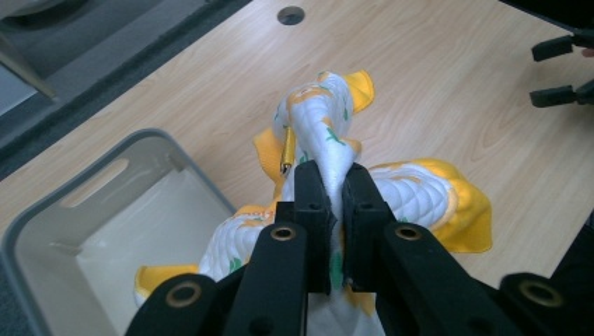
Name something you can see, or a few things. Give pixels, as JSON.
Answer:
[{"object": "cloth", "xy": [329, 132]}]

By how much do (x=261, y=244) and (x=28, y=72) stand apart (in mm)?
1555

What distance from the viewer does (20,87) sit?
1.161m

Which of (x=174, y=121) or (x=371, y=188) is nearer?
(x=371, y=188)

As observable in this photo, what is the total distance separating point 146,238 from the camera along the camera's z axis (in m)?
0.378

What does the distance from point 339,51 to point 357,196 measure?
0.448m

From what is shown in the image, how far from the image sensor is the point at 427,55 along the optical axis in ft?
1.540

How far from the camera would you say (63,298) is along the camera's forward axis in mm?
307

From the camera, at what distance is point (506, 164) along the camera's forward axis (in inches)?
15.17

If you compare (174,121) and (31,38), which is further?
(31,38)

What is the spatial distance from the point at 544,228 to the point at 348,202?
0.382 m

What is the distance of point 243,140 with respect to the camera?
16.86 inches

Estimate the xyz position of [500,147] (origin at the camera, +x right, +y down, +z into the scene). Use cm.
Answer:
(26.7, -2.7, 39.6)

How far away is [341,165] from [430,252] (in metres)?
0.045

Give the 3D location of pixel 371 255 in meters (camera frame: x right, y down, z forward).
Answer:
(0.020, 0.023, 0.082)

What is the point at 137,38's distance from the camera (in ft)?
4.604

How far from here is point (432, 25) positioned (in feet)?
1.624

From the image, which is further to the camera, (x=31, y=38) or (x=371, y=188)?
(x=31, y=38)
